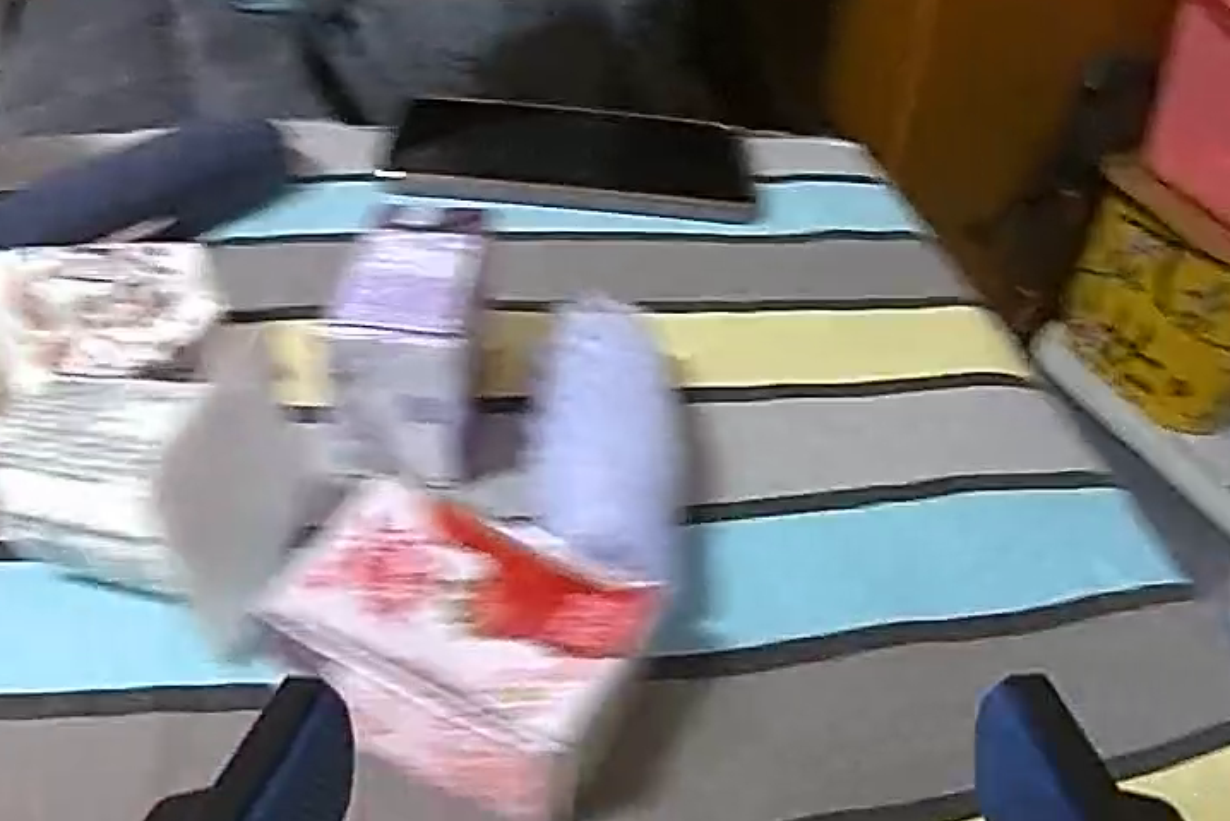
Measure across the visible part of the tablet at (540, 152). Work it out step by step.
Actual size ≈ 15.7 cm
Endpoints: (390, 140), (750, 170)
Size in pixels = √((750 - 390)² + (170 - 140)²) = 361 px
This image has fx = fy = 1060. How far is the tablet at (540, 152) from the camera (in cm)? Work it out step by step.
Depth = focal length · actual size / size in pixels = 1060 · 15.7 / 361 = 46.1 cm
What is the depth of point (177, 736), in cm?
21.3
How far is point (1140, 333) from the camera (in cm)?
81.9
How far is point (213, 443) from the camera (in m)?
0.220
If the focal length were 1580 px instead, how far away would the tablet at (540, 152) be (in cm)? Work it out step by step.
Depth = focal length · actual size / size in pixels = 1580 · 15.7 / 361 = 68.7 cm
